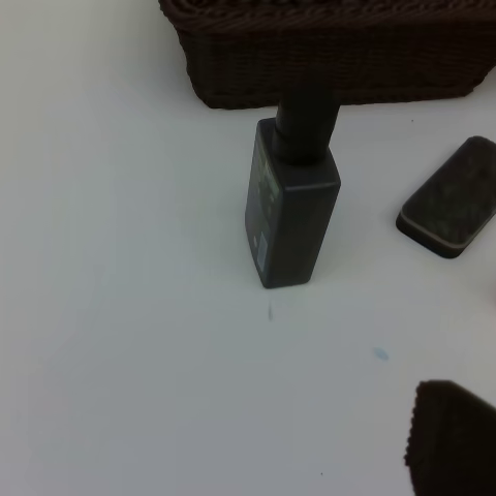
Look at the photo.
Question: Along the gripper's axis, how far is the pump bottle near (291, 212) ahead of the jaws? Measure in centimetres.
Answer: In the gripper's forward direction, the gap from the tips to the pump bottle near (291, 212) measures 22.7 cm.

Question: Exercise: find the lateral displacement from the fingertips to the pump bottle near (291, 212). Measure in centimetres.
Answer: The side offset from the fingertips to the pump bottle near (291, 212) works out to 5.9 cm right.

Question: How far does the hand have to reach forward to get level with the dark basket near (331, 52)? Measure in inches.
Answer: Measured along the approach axis, the fingertips are short of the dark basket near (331, 52) by 15.0 in.

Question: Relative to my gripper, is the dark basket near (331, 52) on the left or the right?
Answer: In the photo, the dark basket near (331, 52) is found to the right of the gripper.

